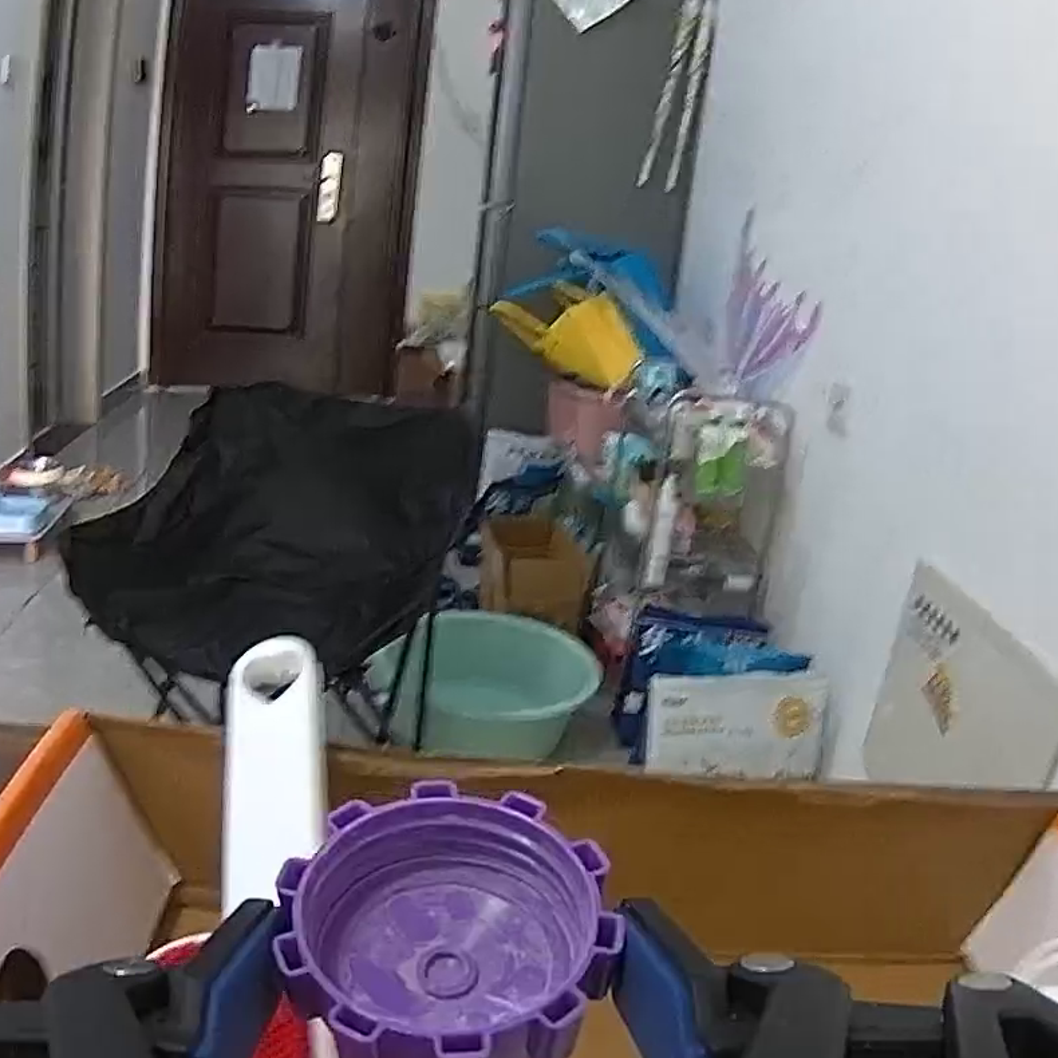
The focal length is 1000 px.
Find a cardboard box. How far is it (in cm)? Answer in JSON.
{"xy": [535, 571], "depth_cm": 208.8}
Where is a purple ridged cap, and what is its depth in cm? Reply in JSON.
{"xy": [445, 932], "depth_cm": 14.9}
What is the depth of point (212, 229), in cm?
403.2
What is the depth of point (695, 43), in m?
2.282
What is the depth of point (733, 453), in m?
1.694
